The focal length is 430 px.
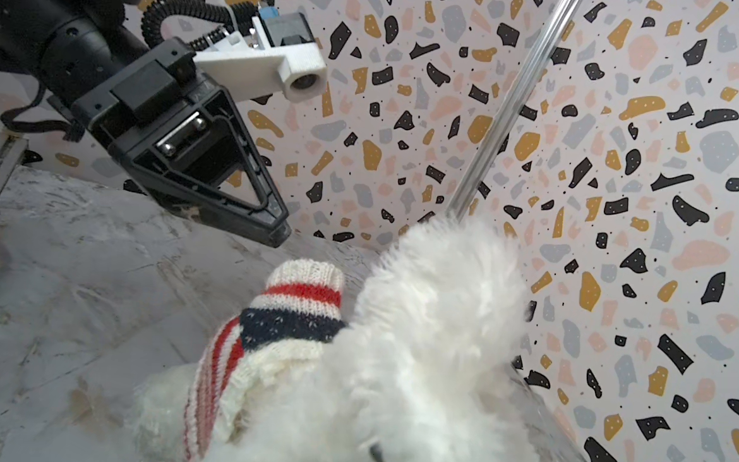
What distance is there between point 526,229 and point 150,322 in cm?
64.1

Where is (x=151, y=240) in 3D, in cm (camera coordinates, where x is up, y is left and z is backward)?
(-1.0, 26.8, -60.2)

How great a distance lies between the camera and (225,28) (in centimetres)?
30.6

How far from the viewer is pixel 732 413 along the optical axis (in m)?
0.488

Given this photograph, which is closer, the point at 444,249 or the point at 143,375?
the point at 444,249

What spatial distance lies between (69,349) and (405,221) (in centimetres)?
64.7

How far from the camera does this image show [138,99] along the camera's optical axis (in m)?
0.242

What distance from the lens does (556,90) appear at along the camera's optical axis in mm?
825

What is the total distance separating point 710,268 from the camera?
54.0cm

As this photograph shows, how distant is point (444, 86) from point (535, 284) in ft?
1.348

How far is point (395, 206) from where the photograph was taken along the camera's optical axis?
0.933 m

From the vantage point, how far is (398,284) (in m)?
0.109

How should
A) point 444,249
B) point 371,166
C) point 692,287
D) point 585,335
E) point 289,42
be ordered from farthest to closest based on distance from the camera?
1. point 371,166
2. point 585,335
3. point 692,287
4. point 289,42
5. point 444,249

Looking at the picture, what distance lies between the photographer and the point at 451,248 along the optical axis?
0.107m

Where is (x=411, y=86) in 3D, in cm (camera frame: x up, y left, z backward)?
(26.3, -8.7, -82.3)

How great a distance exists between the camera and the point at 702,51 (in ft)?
1.976

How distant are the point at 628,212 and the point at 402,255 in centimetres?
69.0

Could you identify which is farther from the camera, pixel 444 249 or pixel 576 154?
pixel 576 154

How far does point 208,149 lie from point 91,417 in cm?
23.6

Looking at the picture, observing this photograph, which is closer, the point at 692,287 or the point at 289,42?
the point at 289,42

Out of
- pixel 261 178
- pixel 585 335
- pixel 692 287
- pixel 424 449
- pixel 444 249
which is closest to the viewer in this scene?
pixel 424 449

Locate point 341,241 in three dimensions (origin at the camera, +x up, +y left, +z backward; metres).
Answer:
(-0.020, 0.050, -0.925)

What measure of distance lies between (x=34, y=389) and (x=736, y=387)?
74.6cm
